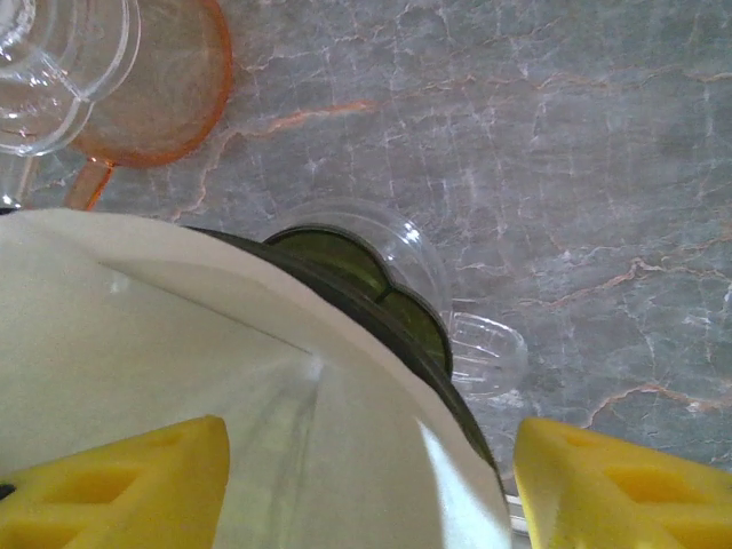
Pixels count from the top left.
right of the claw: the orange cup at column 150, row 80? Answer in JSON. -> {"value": false}
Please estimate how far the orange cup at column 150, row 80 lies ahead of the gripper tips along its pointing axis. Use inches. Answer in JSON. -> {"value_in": 7.2}
